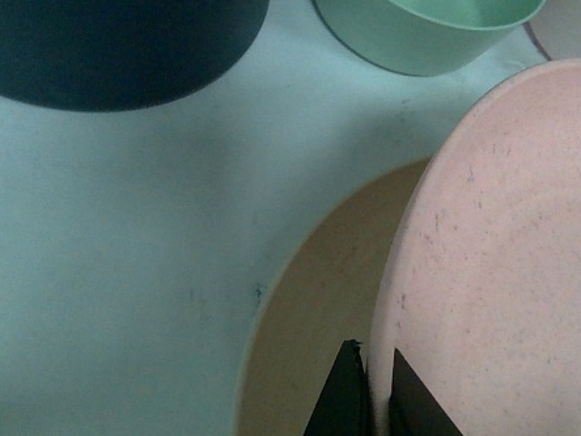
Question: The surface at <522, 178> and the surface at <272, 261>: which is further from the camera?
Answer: the surface at <272, 261>

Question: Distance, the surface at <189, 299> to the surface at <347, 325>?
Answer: ~0.057 m

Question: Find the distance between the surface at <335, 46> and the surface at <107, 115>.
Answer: ~0.117 m

